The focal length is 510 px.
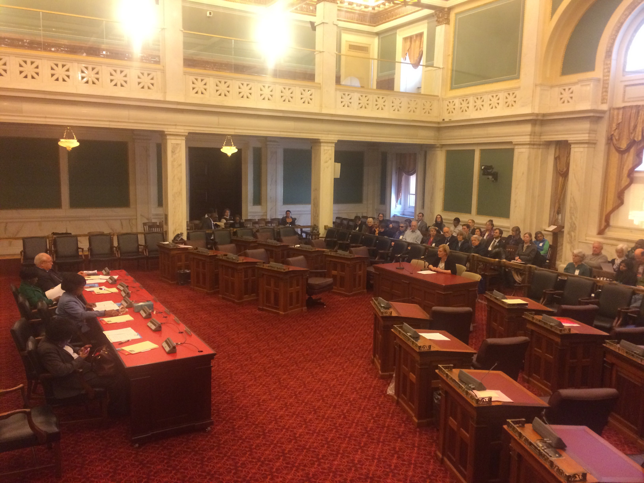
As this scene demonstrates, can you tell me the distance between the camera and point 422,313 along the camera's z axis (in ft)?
20.9

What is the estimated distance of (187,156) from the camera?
16.6 metres

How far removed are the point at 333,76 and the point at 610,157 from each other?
706cm

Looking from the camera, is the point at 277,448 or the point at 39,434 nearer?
the point at 39,434

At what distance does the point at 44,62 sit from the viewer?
1037cm

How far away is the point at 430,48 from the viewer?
16328 millimetres

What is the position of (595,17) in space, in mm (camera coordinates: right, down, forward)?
(6267, -5129, 11555)

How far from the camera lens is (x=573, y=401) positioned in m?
3.68

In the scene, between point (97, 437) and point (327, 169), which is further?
point (327, 169)

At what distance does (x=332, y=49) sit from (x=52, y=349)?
11.1 meters

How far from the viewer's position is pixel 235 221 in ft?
50.4

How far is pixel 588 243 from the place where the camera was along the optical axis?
1190cm

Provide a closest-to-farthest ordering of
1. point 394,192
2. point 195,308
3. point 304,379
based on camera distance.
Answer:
point 304,379 → point 195,308 → point 394,192

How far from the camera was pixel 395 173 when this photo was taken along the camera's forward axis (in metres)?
19.8

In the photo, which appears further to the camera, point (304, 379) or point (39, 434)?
point (304, 379)

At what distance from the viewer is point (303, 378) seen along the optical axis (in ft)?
20.4

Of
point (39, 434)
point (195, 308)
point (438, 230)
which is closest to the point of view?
point (39, 434)

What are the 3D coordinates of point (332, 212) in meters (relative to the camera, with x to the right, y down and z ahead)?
(0.29, -0.82, 14.41)

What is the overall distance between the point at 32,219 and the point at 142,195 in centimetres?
300

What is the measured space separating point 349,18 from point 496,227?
31.8 feet

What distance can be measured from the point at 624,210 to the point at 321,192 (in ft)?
24.3

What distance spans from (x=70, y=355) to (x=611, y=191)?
1146cm

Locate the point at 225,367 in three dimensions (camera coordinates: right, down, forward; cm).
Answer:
(-125, 162, 652)
